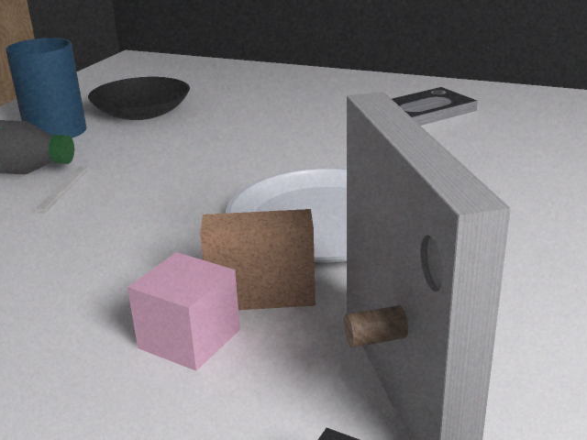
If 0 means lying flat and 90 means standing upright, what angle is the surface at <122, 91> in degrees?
45°
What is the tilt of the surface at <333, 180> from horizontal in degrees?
27°
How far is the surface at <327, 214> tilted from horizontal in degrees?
0°
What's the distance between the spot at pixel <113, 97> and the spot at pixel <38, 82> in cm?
14.3 centimetres
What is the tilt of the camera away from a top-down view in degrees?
62°
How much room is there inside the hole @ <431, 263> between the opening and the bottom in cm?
0.4 centimetres
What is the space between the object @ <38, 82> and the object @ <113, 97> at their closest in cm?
1.2 centimetres
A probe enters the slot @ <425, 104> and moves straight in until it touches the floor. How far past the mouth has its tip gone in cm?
0.8 centimetres
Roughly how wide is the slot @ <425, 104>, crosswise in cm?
3.4 centimetres
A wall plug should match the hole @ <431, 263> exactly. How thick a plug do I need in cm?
2.7 centimetres
